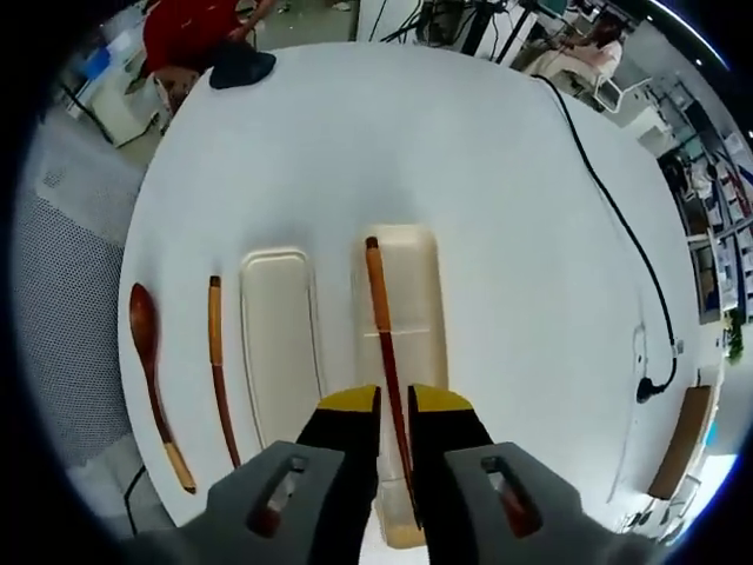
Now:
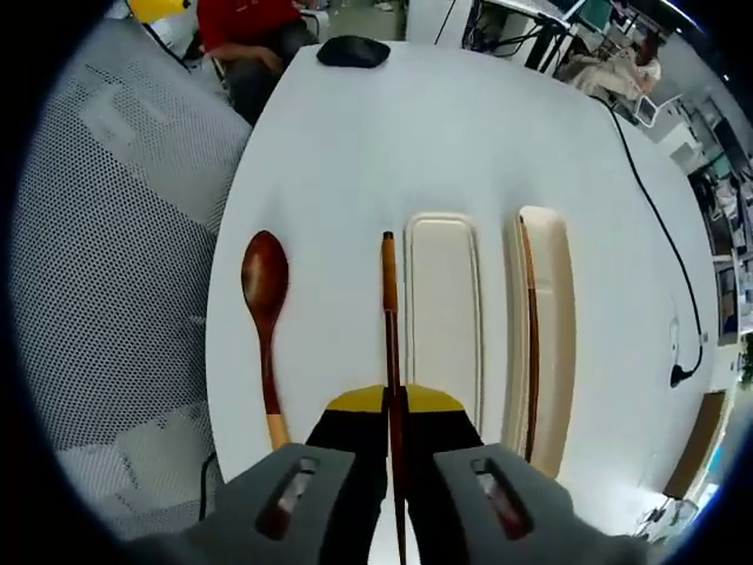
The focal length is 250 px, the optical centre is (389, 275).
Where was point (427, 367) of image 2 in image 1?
[269, 412]
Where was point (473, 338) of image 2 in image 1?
[313, 386]
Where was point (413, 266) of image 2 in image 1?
[248, 310]
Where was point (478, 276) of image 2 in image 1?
[315, 317]
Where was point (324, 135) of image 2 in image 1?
[191, 174]
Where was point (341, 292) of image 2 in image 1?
[193, 337]
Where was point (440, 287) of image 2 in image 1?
[274, 332]
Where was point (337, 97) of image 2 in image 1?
[212, 126]
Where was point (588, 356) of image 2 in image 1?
[489, 398]
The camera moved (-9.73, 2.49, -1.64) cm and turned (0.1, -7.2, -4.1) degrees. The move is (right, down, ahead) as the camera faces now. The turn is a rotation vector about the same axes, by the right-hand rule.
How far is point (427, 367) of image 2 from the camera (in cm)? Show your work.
In image 1: (269, 412)
Lens distortion: too large to triangulate
Depth by eye: about 16.4 cm
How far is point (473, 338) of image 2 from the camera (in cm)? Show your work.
In image 1: (313, 386)
Lens distortion: too large to triangulate
Depth by eye: about 17.0 cm
